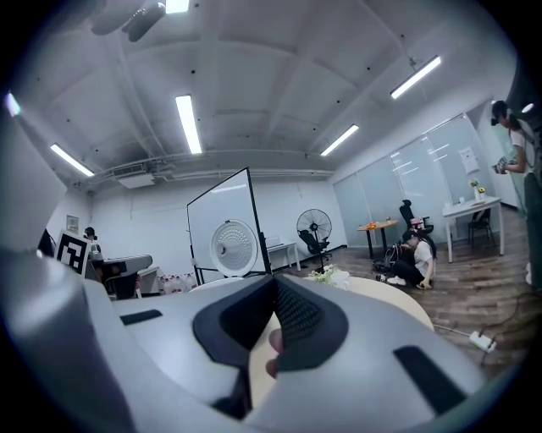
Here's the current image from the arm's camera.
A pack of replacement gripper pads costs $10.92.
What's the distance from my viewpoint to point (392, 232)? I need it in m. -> 2.67 metres.
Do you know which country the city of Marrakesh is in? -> Morocco
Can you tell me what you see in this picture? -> A fisheye view over a gripper shows a bright room with a whiteboard, fans, tables and a few people on a wood-look floor.
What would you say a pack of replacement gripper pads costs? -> A pack of replacement gripper pads costs $10.92.
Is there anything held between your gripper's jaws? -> No clear object, though fingertips are visible there
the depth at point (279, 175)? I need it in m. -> It's 3.67 metres away.
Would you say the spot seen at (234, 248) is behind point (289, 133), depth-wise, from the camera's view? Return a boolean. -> False
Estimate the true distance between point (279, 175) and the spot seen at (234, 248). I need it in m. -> roughly 3.38 metres
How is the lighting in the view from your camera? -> Bright, from ceiling strip lights
